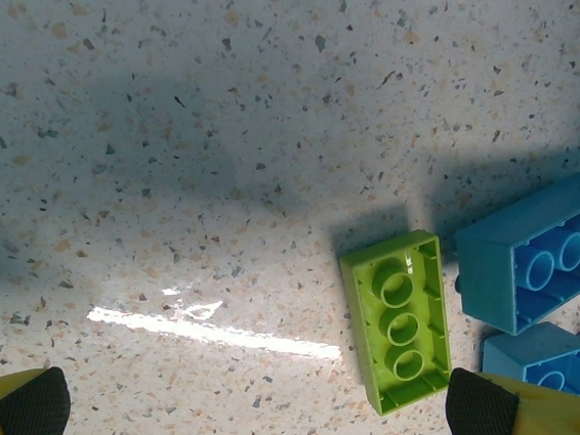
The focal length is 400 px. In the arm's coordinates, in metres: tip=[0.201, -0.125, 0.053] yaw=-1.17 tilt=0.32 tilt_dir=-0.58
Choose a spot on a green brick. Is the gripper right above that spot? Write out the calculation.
Green brick: pixel (398, 320)
Spot straight below the gripper: (222, 308)
Gap right in the image ≈ 0.061 m
Gap up in the image ≈ -0.009 m
Image right, in the arm's axes = (cos(yaw), sin(yaw)) = (cos(-1.17), sin(-1.17)) = (0.390, -0.921)
Image up, in the arm's axes = (-sin(yaw), cos(yaw)) = (0.921, 0.390)
Move = gap right · image right + gap up · image up = 0.061 · (0.390, -0.921) + (-0.009) · (0.921, 0.390) = (0.016, -0.060) m
New position = tip + move = (0.201, -0.125) + (0.016, -0.060) = (0.217, -0.185) m
Length of the move = √(0.016² + (-0.060)²) = 0.062 m
Lined up (within 0.02 m)? 0.062 ≥ 0.02, so no
